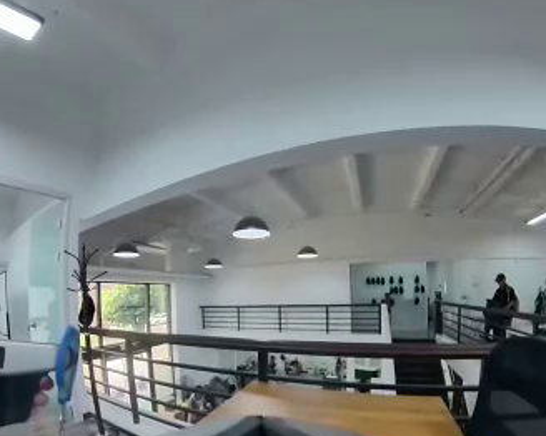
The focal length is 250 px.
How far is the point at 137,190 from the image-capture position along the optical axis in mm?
2099

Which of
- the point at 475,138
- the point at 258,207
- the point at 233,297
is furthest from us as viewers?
the point at 233,297

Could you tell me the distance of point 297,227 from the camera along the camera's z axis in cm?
674.6

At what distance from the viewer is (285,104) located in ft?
5.790

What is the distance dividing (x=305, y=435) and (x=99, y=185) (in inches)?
118.19

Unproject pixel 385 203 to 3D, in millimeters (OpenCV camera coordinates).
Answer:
(2667, -427, 5900)

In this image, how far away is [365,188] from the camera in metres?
5.378

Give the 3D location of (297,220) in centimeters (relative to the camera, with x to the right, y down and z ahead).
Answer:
(60.5, 5.2, 644.4)

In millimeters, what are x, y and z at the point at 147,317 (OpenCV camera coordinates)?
(-3484, 2546, 6039)

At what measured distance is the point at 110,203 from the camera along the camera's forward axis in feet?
7.290

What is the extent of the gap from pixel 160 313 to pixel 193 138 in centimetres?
604.5

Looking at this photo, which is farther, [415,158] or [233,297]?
[233,297]

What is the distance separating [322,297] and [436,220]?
11.557 ft

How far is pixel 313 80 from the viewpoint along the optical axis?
1749mm

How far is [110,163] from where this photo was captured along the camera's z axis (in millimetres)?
2421

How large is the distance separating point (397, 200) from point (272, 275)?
374.8 cm

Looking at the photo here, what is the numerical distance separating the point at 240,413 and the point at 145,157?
7.149 ft

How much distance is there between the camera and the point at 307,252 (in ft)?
19.060

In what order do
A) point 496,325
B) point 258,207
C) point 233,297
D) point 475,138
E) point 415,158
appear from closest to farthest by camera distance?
1. point 475,138
2. point 496,325
3. point 415,158
4. point 258,207
5. point 233,297

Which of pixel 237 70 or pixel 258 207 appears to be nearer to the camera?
pixel 237 70

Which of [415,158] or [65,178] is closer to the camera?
[65,178]

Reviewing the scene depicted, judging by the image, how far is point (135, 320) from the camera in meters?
5.732

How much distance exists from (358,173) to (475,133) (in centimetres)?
357.0
